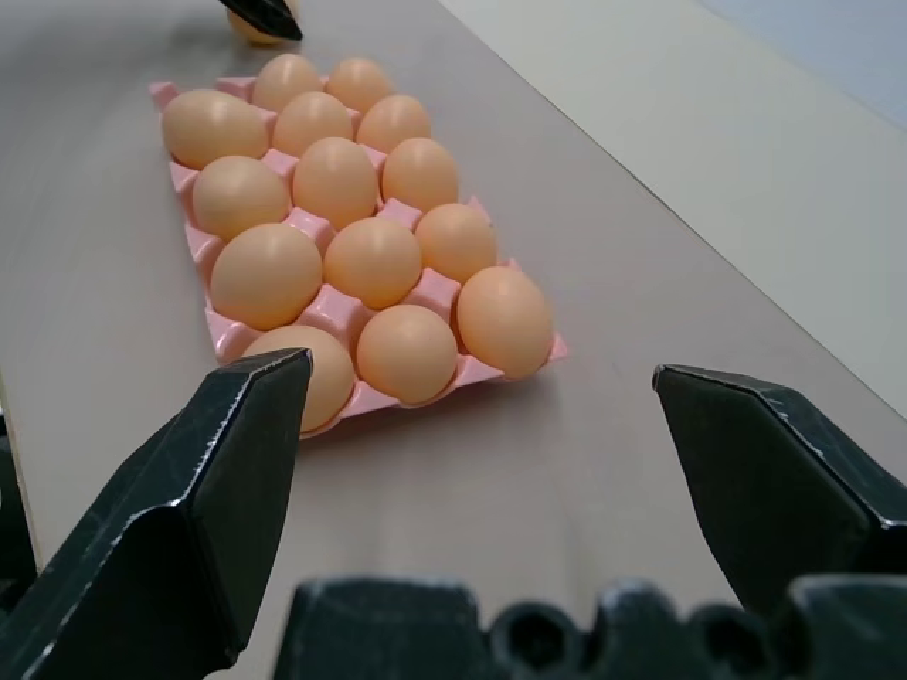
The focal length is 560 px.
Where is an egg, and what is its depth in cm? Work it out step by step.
Location: (407, 346)
Edge pixels: (363, 329), (453, 374)
Apparent size = √((453 - 363)² + (374 - 329)²) = 101 px
Real size ≈ 3.9 cm
Distance from the camera = focal length · real size / apparent size = 560 · 3.9 / 101 = 21.6 cm
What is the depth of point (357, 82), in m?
0.328
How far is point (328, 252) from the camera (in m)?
0.238
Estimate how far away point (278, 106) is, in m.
0.308
